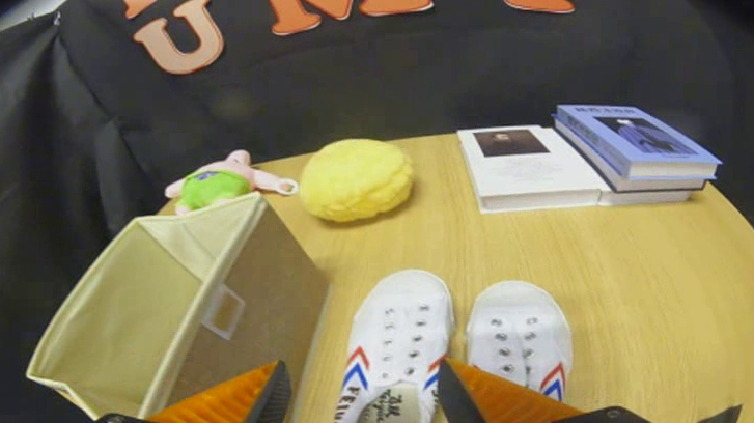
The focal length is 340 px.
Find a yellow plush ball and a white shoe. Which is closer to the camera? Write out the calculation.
Yellow plush ball: pixel (358, 171), depth ≈ 38.9 cm
White shoe: pixel (520, 335), depth ≈ 21.2 cm
Compare the depths: 21.2 < 38.9
Closer: white shoe
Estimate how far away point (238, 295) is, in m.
0.206
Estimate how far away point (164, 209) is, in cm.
73.0
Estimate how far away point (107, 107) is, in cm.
72.2
